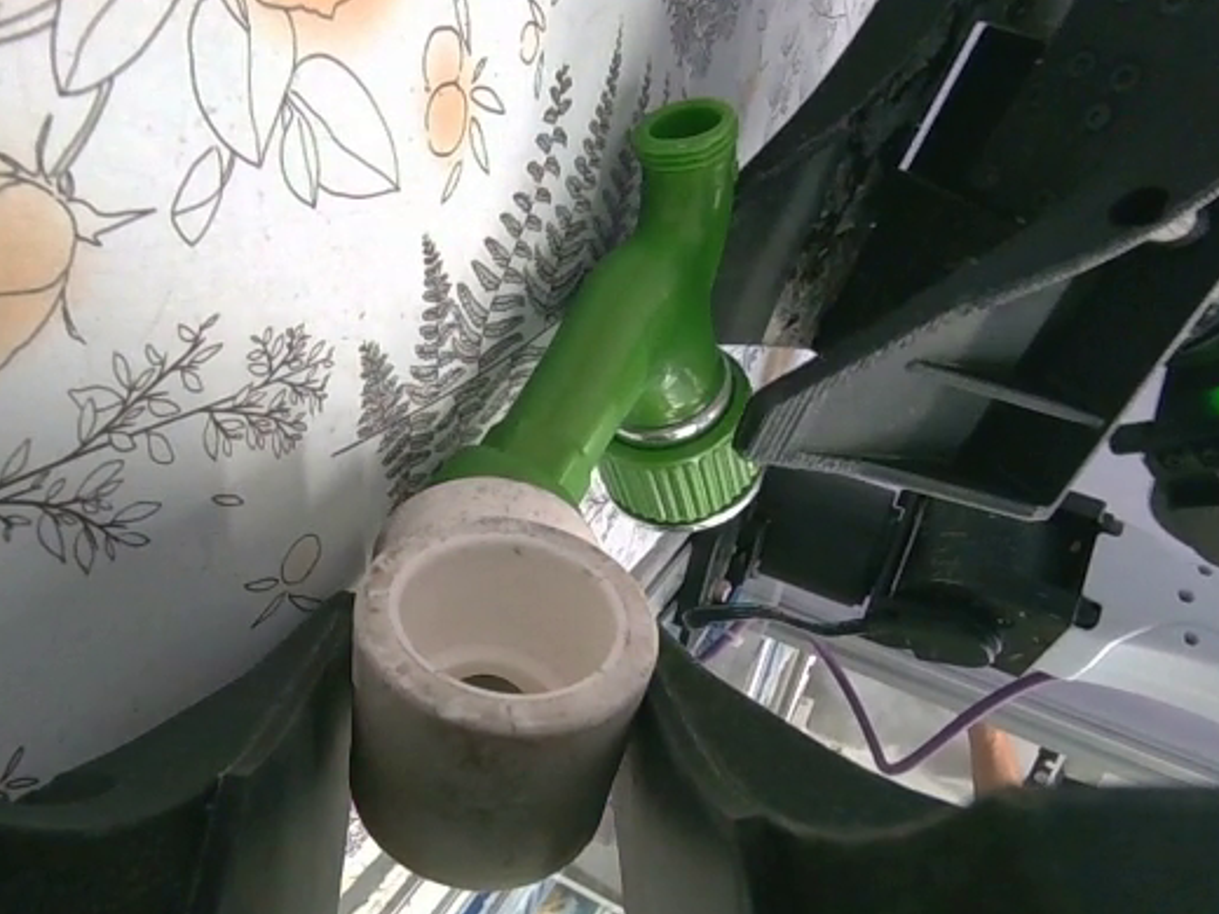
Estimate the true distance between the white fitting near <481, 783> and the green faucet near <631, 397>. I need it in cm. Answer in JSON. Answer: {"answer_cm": 8.8}
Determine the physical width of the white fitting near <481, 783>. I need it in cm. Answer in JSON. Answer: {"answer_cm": 3.3}
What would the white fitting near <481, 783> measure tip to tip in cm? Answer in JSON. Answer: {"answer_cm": 4.7}
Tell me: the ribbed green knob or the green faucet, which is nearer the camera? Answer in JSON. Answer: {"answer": "green faucet"}
